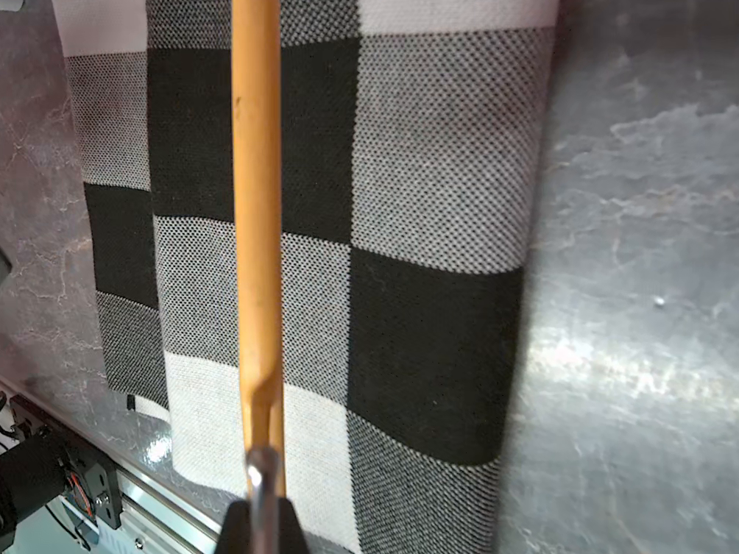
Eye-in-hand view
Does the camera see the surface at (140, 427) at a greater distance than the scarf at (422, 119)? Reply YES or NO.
YES
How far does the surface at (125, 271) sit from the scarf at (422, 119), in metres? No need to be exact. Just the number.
0.22
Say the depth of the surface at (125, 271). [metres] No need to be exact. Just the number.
0.30
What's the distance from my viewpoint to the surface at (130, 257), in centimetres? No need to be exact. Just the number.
29
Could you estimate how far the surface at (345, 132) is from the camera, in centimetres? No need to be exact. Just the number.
19
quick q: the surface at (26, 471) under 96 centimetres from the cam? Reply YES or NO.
YES
